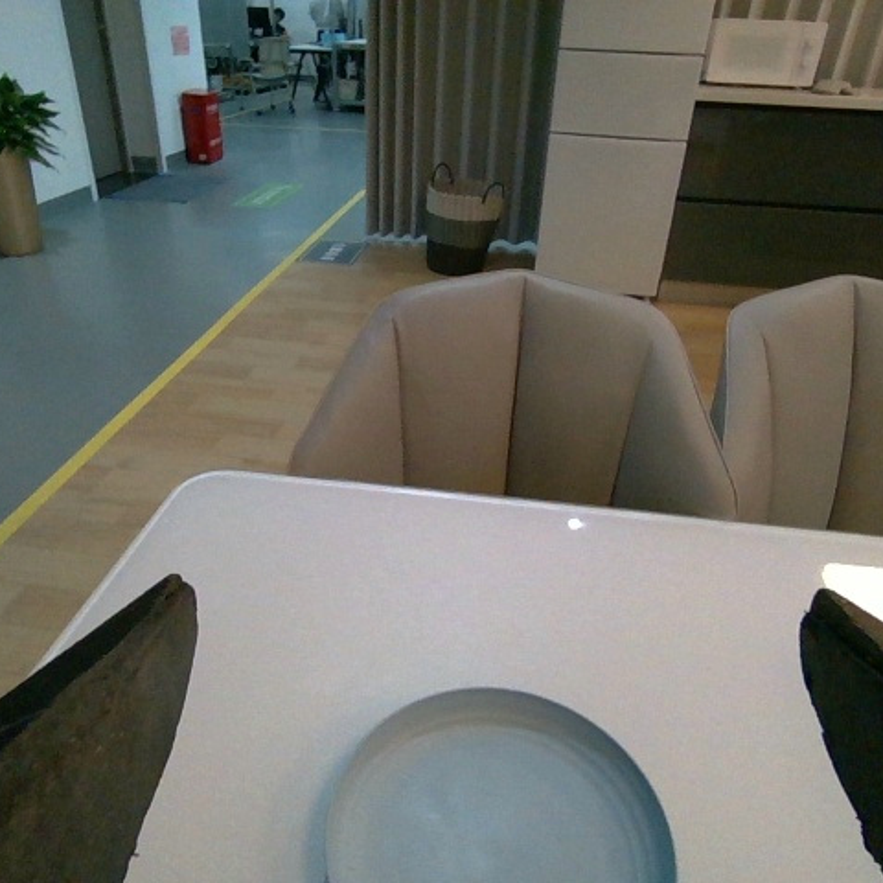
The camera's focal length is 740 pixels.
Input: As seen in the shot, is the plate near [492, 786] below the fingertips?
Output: Yes.
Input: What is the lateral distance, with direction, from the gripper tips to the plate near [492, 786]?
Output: The TCP must translate sideways to align with the plate, by 3.3 cm to the right.
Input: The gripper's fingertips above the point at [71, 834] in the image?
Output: Yes.
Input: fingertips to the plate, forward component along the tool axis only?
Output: The along-axis distance from the fingertips to the plate works out to 22.1 cm.
